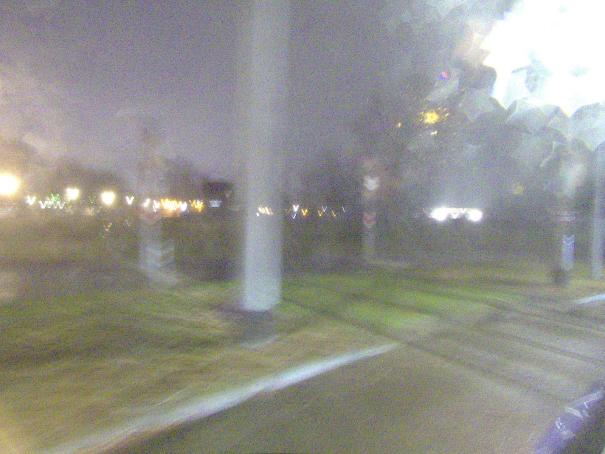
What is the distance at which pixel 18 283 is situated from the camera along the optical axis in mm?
6907

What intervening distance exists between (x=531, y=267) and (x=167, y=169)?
11441 mm

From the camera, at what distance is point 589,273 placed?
11147mm

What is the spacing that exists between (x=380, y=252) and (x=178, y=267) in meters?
8.95

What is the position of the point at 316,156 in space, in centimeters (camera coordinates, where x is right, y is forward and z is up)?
(180, 4890, 876)

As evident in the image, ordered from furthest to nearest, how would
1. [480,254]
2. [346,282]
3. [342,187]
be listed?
1. [342,187]
2. [480,254]
3. [346,282]

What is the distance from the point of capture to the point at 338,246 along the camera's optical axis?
17259mm

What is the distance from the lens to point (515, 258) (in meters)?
15.1

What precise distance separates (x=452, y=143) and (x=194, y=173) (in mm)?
39005

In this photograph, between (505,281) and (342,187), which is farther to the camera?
(342,187)

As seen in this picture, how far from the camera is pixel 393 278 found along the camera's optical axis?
9.88 m

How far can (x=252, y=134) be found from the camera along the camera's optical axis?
4070mm

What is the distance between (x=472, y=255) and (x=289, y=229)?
14.8m

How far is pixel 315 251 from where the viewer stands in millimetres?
15743

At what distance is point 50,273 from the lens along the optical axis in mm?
8097

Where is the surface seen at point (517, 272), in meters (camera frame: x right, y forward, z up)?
(6.06, 11.10, -1.24)

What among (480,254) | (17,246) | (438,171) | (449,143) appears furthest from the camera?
(449,143)

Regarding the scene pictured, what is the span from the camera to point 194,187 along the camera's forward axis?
160 ft

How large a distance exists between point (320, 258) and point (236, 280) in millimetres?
5836

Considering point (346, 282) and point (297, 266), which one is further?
point (297, 266)

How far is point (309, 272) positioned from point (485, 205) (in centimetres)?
7596

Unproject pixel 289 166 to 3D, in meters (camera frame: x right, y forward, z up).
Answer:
(-1.82, 50.12, 7.82)

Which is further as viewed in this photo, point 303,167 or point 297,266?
point 303,167
